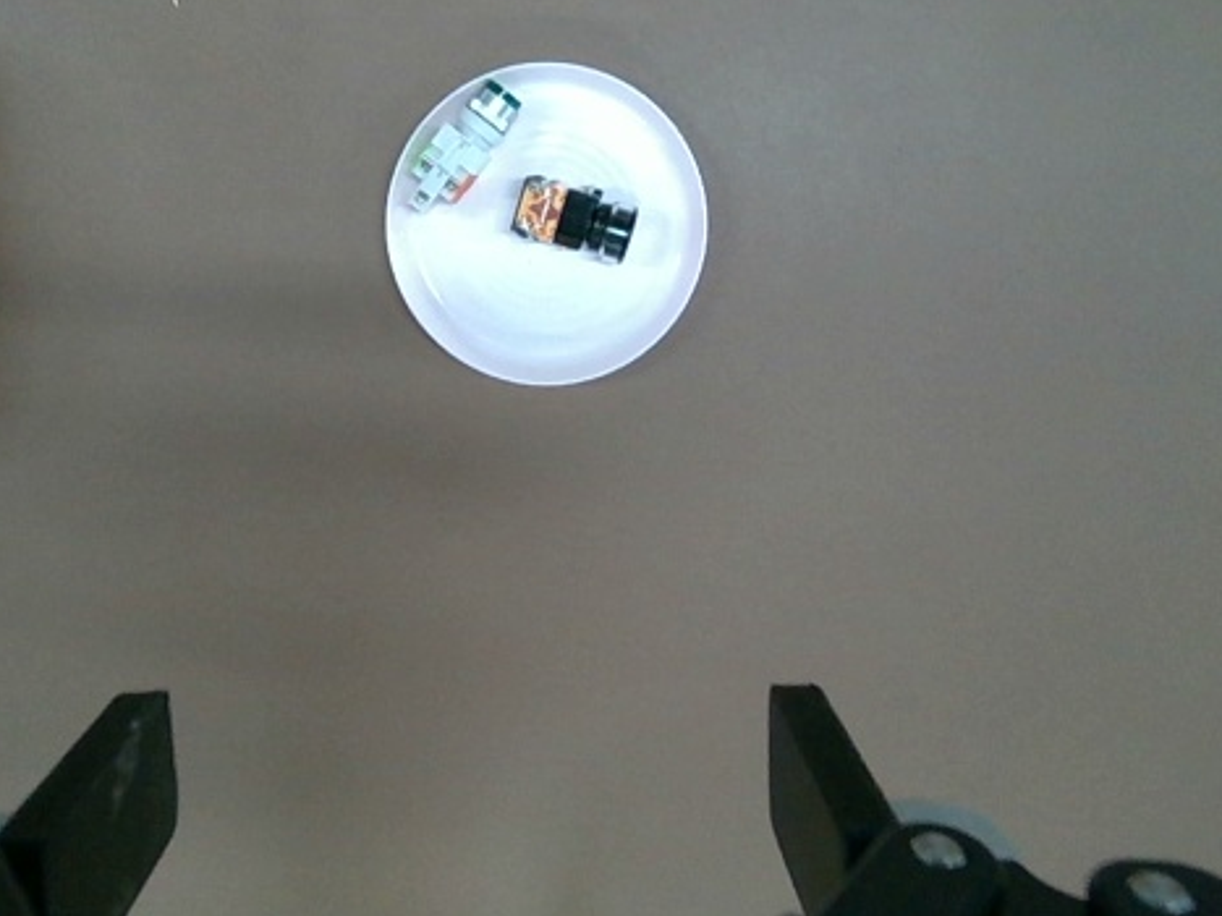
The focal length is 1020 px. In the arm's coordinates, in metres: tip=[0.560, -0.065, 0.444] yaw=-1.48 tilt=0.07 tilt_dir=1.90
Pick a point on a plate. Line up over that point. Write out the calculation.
Plate: at (540, 315)
Where the gripper would land: (561, 340)
Error right in the image ≈ -0.013 m
Error up in the image ≈ 0.015 m
Image right, in the arm's axes = (cos(yaw), sin(yaw)) = (cos(-1.48), sin(-1.48)) = (0.091, -0.996)
Image up, in the arm's axes = (-sin(yaw), cos(yaw)) = (0.996, 0.091)
Move = error right × image right + error up × image up = -0.013 × (0.091, -0.996) + 0.015 × (0.996, 0.091) = (0.014, 0.014) m
Target = tip + move = (0.560, -0.065) + (0.014, 0.014) = (0.574, -0.051) m
Length of the move = √(0.014² + 0.014²) = 0.01980 m
Lined up to begin with (within 0.02 m)? 0.01980 < 0.02, so yes
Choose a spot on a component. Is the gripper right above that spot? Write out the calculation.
Component: at (446, 166)
Where the gripper would land: (561, 340)
Error right in the image ≈ -0.062 m
Error up in the image ≈ 0.102 m
Image right, in the arm's axes = (cos(yaw), sin(yaw)) = (cos(-1.48), sin(-1.48)) = (0.091, -0.996)
Image up, in the arm's axes = (-sin(yaw), cos(yaw)) = (0.996, 0.091)
Move = error right × image right + error up × image up = -0.062 × (0.091, -0.996) + 0.102 × (0.996, 0.091) = (0.096, 0.071) m
Target = tip + move = (0.560, -0.065) + (0.096, 0.071) = (0.656, 0.006) m
Length of the move = √(0.096² + 0.071²) = 0.119 m
Lined up (within 0.02 m)? 0.119 ≥ 0.02, so no
